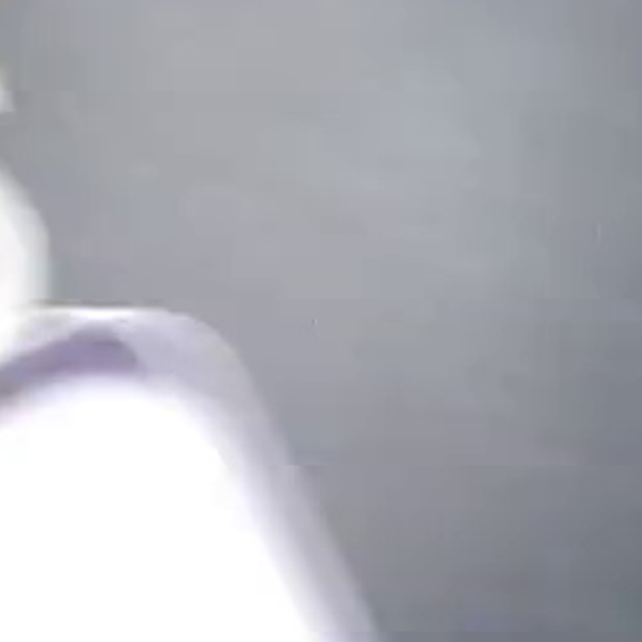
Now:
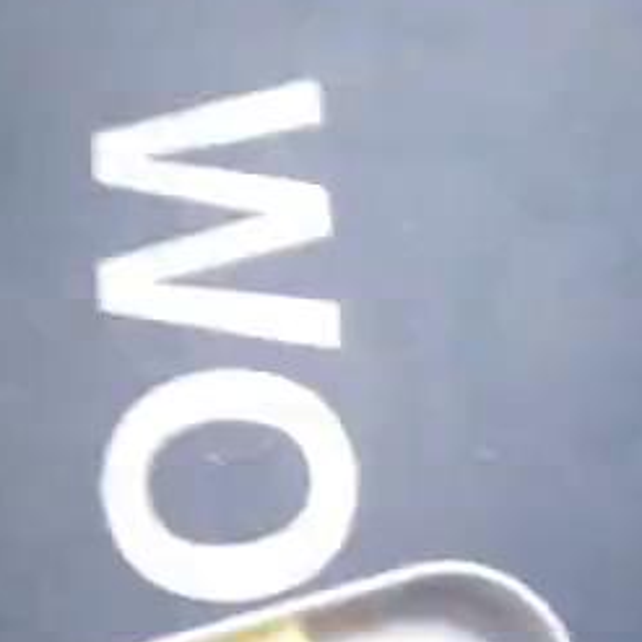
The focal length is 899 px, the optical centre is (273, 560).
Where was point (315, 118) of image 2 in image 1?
out of view
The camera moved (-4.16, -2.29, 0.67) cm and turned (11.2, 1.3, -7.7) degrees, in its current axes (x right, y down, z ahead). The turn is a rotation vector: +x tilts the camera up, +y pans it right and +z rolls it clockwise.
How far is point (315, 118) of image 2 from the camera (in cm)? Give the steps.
In image 1: out of view, so can't triangulate
Estimated depth ≈ 15.9 cm
